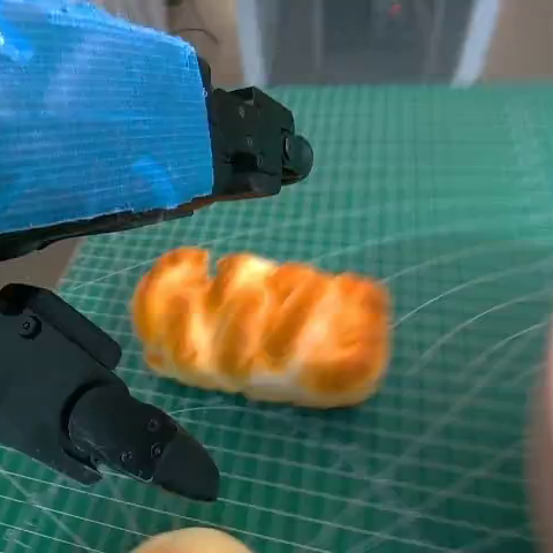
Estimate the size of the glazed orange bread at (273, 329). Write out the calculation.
True size ≈ 11.1 cm
Endpoints: (131, 304), (389, 351)
Size in pixels = √((389 − 131)² + (351 − 304)²) = 262 px
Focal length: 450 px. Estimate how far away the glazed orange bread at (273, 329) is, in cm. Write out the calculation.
Distance from the camera = focal length × true size / size in pixels = 450 × 11.1 / 262 = 19.1 cm
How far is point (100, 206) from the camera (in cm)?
6.7
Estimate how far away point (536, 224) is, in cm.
23.7
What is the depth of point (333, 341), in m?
0.17
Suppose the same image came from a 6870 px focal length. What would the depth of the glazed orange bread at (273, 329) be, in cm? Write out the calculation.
Distance from the camera = focal length × true size / size in pixels = 6870 × 11.1 / 262 = 291.1 cm
